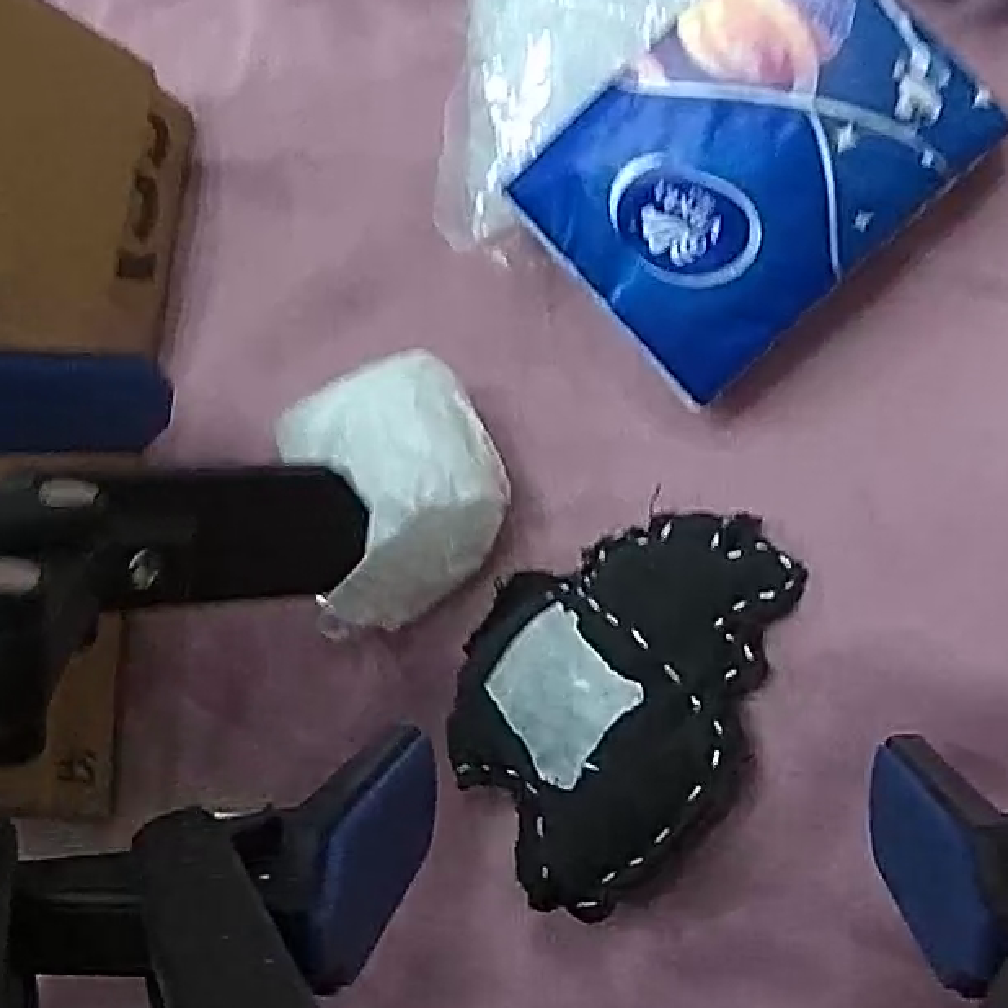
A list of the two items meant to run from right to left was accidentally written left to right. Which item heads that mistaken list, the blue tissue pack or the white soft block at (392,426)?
The white soft block
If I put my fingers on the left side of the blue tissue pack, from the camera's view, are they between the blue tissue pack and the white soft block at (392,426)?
Yes
